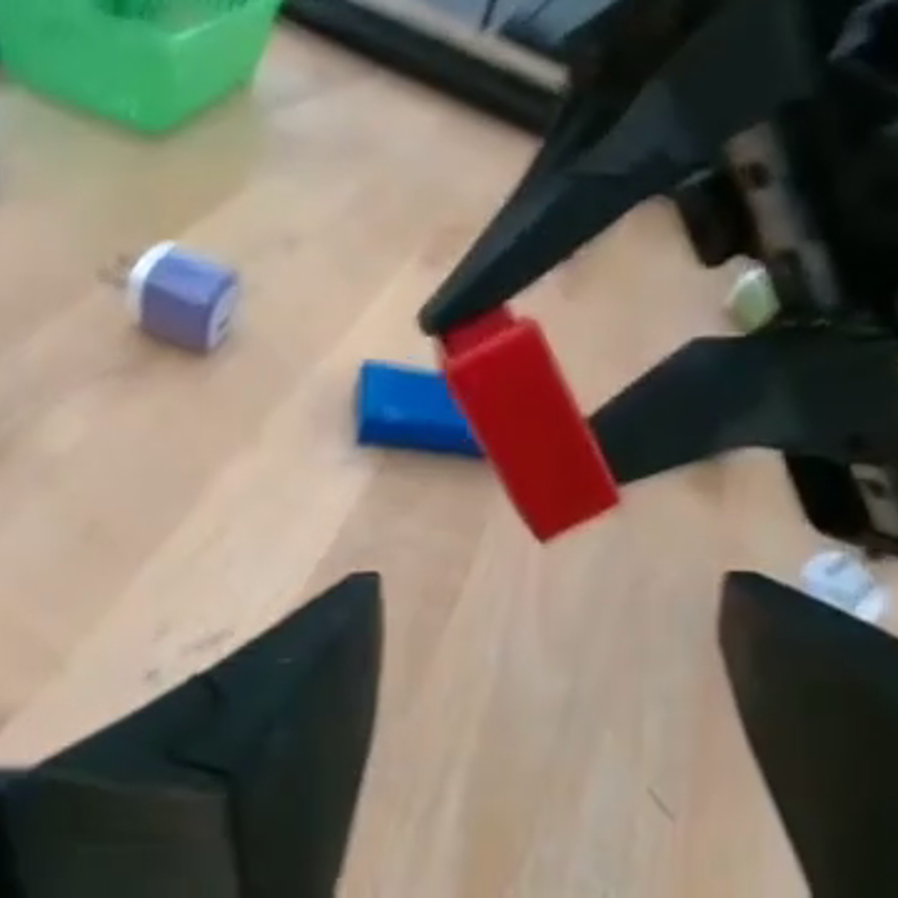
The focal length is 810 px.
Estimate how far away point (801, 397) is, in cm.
15.8
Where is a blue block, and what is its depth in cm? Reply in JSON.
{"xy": [407, 415], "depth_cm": 31.6}
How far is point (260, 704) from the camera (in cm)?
6.9
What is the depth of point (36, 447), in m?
0.271
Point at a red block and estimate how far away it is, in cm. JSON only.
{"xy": [502, 372], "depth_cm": 12.1}
